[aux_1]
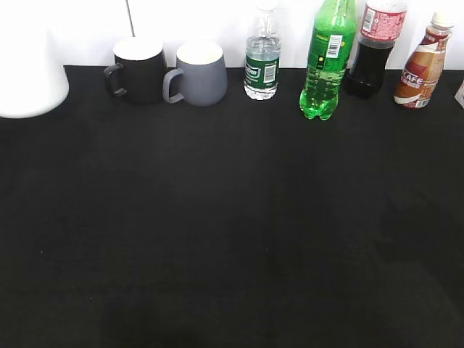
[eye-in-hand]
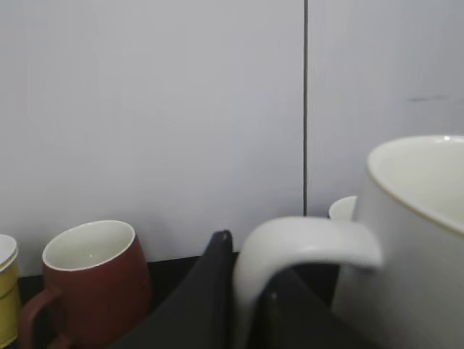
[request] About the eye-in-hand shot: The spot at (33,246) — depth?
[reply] 423 mm
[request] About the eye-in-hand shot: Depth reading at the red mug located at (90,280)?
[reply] 287 mm
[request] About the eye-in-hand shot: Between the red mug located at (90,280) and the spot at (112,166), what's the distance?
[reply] 151 mm
